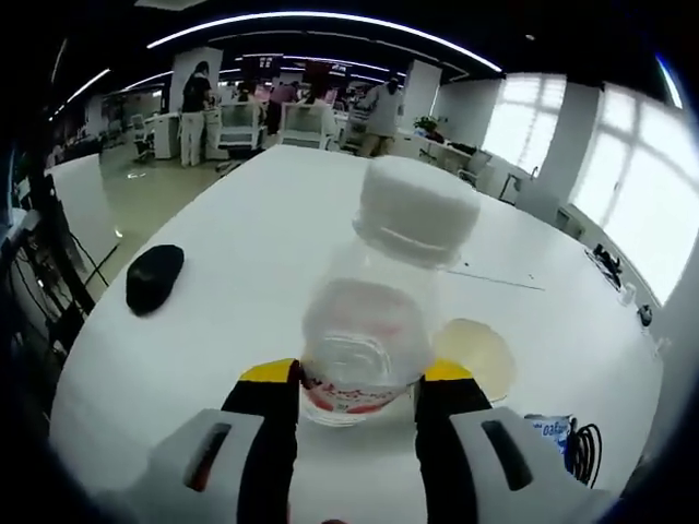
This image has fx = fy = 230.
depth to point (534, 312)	12.0 in
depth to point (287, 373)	3.6 in
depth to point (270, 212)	14.2 in
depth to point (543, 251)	21.8 in
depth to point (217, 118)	70.2 in
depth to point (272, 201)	15.5 in
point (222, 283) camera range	8.8 in
